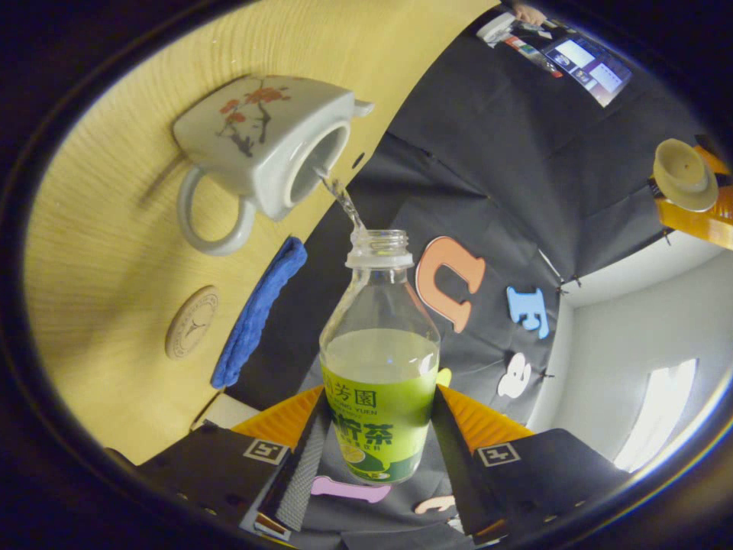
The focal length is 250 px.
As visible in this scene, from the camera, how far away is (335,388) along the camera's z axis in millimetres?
100

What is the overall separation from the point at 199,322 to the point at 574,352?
2.39m

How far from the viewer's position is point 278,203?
9.0cm

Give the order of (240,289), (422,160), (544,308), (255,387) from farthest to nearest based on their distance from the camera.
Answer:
(544,308), (422,160), (255,387), (240,289)

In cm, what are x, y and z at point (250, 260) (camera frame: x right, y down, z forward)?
(-16.6, -2.5, 32.2)

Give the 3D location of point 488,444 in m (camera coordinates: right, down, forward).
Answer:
(0.044, 0.073, 0.062)

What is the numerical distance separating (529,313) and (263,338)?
3.752 ft

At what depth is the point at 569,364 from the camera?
138.9 cm

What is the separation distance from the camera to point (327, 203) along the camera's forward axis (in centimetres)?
63.2

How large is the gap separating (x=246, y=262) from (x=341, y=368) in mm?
272

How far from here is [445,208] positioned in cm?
87.5

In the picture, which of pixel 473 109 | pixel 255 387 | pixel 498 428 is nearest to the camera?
pixel 498 428

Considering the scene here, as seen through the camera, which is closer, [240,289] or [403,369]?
[403,369]

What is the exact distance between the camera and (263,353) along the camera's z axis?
534 millimetres

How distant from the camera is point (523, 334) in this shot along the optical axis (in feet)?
3.09

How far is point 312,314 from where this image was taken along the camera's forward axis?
599 millimetres

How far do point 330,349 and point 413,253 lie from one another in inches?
27.60

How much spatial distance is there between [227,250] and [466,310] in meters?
0.85

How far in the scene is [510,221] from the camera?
1023mm

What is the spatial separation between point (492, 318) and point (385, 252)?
36.84 inches

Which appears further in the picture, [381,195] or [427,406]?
[381,195]

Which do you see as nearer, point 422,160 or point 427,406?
point 427,406

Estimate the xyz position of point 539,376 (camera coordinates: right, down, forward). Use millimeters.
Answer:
(904, 609, 947)
